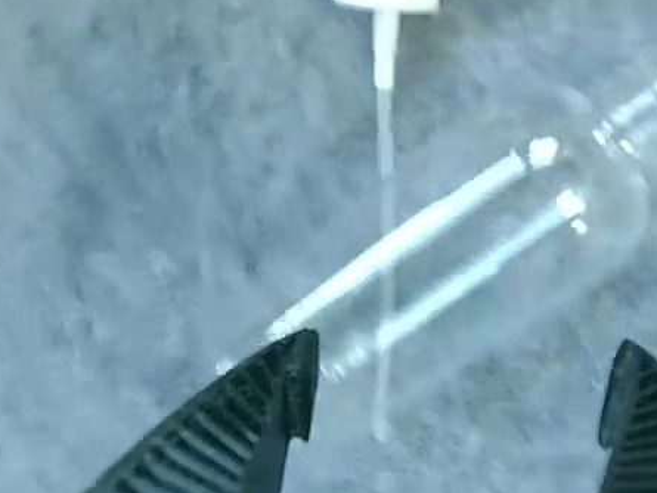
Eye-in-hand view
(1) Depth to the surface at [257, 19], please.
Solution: about 16.9 cm
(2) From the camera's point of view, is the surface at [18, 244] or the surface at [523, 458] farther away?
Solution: the surface at [18, 244]
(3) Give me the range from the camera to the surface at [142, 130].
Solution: about 19.3 cm
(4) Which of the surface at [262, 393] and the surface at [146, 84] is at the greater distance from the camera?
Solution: the surface at [146, 84]
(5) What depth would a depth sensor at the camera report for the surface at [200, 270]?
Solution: about 19.7 cm
